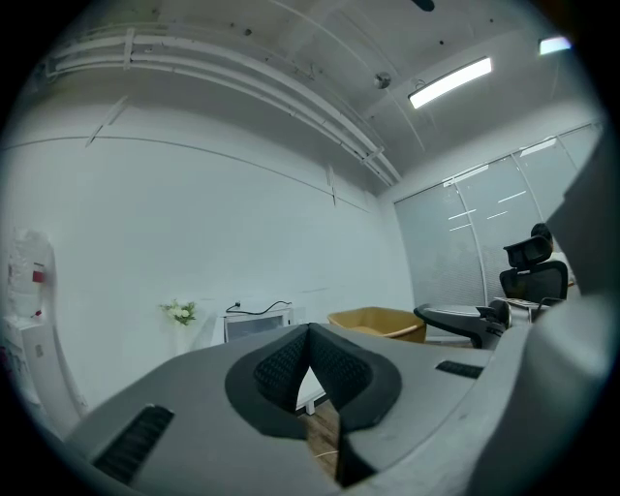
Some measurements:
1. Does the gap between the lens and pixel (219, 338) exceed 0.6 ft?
Yes.
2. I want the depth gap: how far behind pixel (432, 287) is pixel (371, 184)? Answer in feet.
3.3 ft.
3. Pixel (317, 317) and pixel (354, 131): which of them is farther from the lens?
Pixel (354, 131).
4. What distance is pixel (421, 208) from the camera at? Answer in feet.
7.4 ft.
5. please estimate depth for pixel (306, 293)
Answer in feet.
4.2 ft.
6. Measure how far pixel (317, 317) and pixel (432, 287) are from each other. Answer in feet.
7.0 ft.
